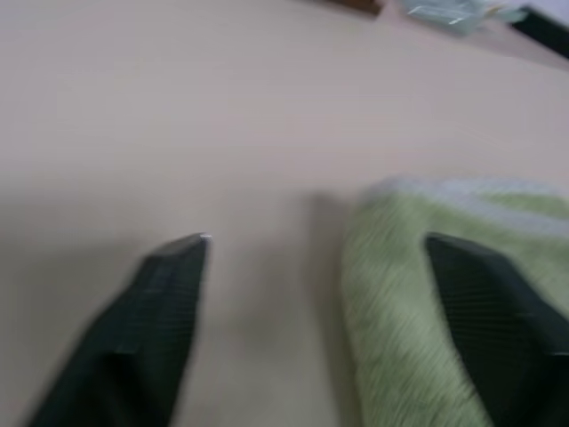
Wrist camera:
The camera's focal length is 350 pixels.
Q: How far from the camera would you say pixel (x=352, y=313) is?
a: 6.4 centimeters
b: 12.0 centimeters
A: b
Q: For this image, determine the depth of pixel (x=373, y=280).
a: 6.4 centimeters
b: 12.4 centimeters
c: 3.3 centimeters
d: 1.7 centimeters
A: b
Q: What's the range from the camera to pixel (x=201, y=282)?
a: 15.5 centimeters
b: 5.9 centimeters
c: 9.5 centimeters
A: c
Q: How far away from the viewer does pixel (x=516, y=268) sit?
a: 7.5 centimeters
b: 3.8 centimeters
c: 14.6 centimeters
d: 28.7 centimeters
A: a
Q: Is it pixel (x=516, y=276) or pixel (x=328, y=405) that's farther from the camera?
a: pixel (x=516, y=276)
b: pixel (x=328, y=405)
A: b
